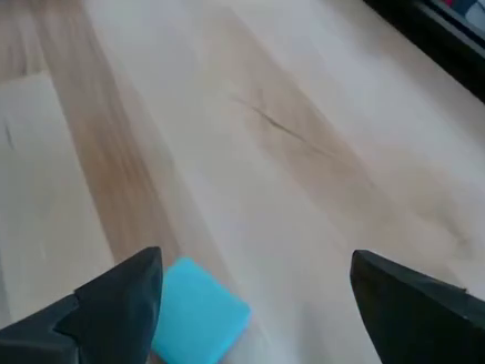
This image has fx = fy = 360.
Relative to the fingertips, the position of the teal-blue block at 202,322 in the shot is lower.
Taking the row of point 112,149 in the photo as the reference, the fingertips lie below it.
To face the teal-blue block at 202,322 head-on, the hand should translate 1.9cm left and 2.8cm down.
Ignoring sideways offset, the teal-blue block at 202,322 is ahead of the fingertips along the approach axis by 0.8cm.
